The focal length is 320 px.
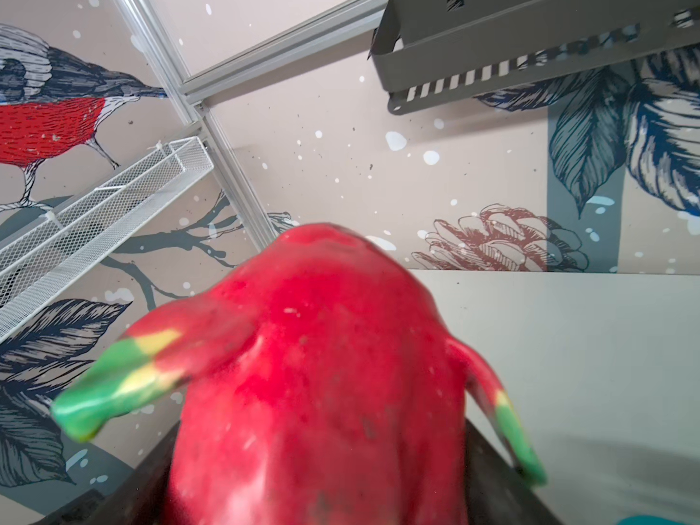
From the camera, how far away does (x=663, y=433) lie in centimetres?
36.2

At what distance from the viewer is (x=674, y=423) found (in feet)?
1.196

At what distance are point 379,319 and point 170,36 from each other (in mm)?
659

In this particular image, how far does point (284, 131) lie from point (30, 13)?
369 mm

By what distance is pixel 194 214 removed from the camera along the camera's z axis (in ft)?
1.991

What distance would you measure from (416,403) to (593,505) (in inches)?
15.32

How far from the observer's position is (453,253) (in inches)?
24.11

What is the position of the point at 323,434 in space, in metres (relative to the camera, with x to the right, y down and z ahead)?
(-0.005, 0.030, 0.062)

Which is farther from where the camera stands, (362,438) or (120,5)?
(120,5)

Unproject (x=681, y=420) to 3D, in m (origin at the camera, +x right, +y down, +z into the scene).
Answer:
(0.336, 0.150, 0.365)

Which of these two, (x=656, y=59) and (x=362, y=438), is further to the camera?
(x=656, y=59)

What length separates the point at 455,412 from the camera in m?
0.083

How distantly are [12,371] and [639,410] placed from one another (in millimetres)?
741

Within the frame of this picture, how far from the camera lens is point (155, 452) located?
7.9cm

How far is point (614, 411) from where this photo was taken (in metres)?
0.386

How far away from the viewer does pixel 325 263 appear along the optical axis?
8.5 centimetres

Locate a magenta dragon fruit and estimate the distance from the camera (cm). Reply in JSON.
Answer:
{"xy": [313, 365], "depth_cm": 6.7}
